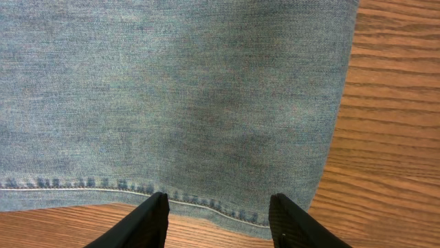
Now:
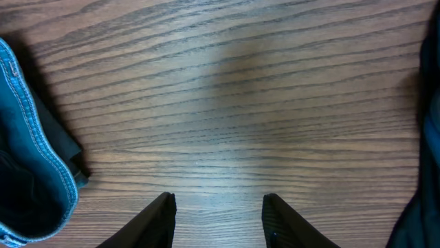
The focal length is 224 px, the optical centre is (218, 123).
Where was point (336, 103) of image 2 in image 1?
[420, 146]
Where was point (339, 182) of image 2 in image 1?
[397, 219]
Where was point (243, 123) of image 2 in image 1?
[330, 145]
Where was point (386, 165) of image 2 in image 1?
out of view
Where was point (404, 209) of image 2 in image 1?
out of view
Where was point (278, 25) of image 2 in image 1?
[397, 63]
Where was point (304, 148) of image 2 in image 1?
[376, 181]
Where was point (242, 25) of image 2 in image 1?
[364, 55]
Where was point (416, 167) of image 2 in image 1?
out of view
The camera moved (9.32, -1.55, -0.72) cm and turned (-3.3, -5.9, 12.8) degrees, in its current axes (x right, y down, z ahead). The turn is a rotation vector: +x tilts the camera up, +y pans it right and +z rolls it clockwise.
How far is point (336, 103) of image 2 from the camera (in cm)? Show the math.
In image 1: (420, 146)
Lens distortion: small
With the camera's turn undone = (420, 146) rotated by (3.3, 5.9, -12.8) degrees = (465, 82)
Shift in x = 465 - 336 = 129 px
Pixels from centre = 465 - 218 = 247 px
Depth = (focal length · move right - pixels from centre · move ahead) / shift = (224 · 9.32 - 247 · (-0.72)) / 129 = (2087.68 - (-177.84)) / 129 = 2265.52 / 129 = 17.6 cm
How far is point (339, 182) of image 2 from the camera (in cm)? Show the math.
In image 1: (397, 219)
Lens distortion: small
With the camera's turn undone = (397, 219) rotated by (3.3, 5.9, -12.8) degrees = (452, 165)
Shift in x = 452 - 339 = 113 px
Pixels from centre = 452 - 218 = 234 px
Depth = (focal length · move right - pixels from centre · move ahead) / shift = (224 · 9.32 - 234 · (-0.72)) / 113 = (2087.68 - (-168.48)) / 113 = 2256.16 / 113 = 20.0 cm
